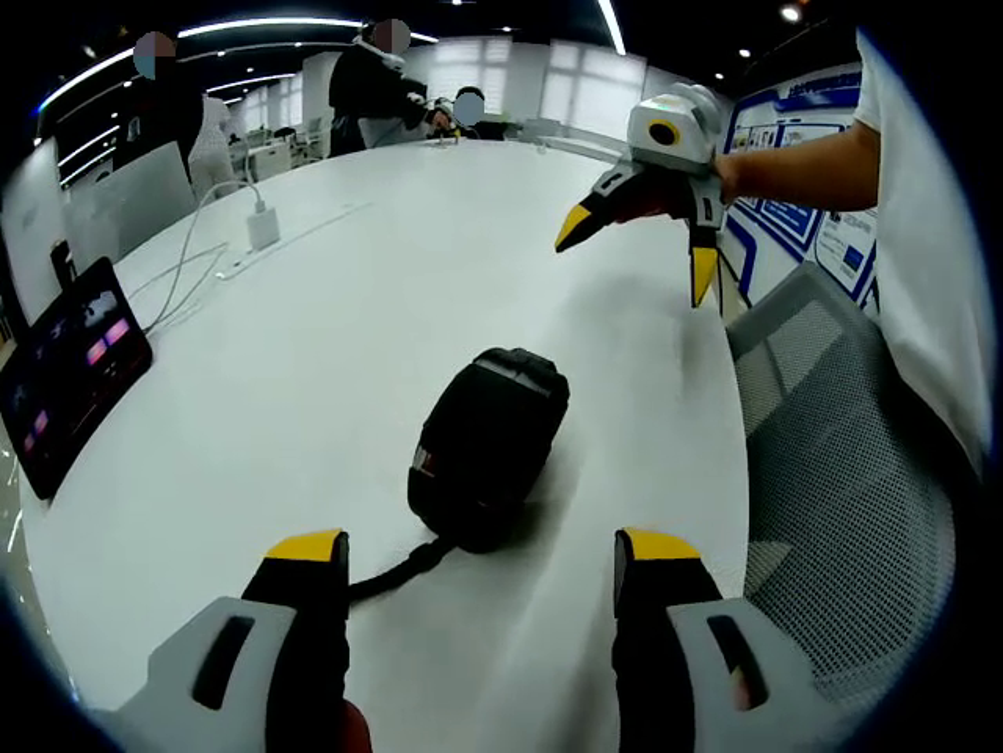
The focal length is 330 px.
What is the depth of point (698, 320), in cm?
34.5
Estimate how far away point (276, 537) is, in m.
0.14
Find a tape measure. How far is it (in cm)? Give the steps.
Location: (488, 444)
Opposite edges: (429, 413), (540, 472)
Apparent size = √((540 − 429)² + (472 − 413)²) = 126 px
Actual size ≈ 4.5 cm
Depth = focal length × actual size / apparent size = 330 × 4.5 / 126 = 11.8 cm
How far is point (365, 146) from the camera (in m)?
1.07
